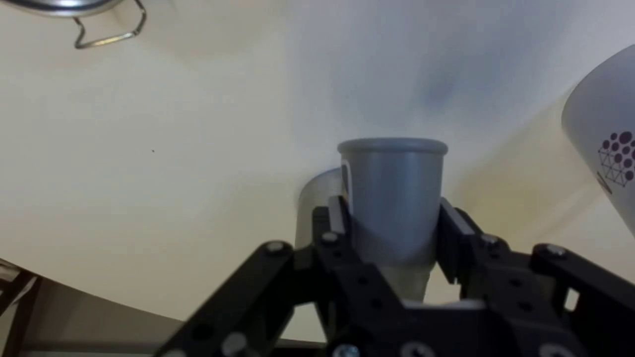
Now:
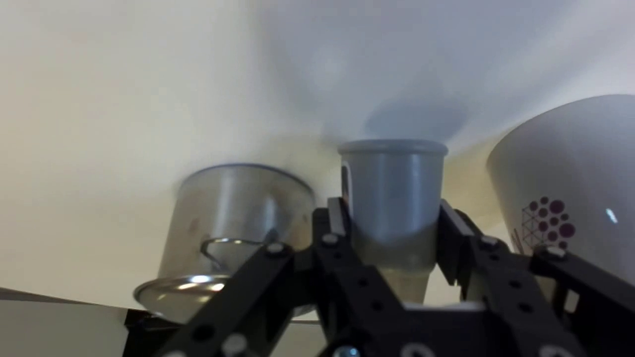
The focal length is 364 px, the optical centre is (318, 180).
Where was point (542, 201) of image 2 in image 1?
[613, 137]
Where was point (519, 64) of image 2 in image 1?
[555, 28]
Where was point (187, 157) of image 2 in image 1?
[302, 168]
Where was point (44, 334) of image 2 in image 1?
out of view
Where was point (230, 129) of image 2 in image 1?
[332, 137]
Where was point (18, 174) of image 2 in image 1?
[190, 204]
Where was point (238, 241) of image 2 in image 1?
hidden
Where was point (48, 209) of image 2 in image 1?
[208, 233]
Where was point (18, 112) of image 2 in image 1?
[194, 152]
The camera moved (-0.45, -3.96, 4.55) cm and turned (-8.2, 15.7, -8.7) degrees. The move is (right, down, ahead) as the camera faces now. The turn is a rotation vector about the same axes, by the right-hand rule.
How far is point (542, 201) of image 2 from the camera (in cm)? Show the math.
In image 1: (613, 137)
Lens distortion: small
Without the rotation = (613, 137) rotated by (8.2, -15.7, 8.7) degrees = (485, 126)
Disparity in y = 126 - 201 = -75 px
Pixels from centre = 126 - 180 = -54 px
Depth = (focal length * move down - pixels from centre * move ahead) / disparity = (364 * (-3.96) - (-54) * 4.55) / (-75) = (-1441.44 - (-245.7)) / (-75) = -1195.74 / (-75) = 15.9 cm
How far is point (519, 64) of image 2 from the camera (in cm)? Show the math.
In image 1: (555, 28)
Lens distortion: small
Without the rotation = (555, 28) rotated by (8.2, -15.7, 8.7) degrees = (463, 17)
Disparity in x = 463 - 519 = -56 px
Pixels from centre = 463 - 318 = 145 px
Depth = (focal length * move right - pixels from centre * move ahead) / disparity = (364 * (-0.45) - 145 * 4.55) / (-56) = (-163.8 - 659.75) / (-56) = -823.55 / (-56) = 14.7 cm
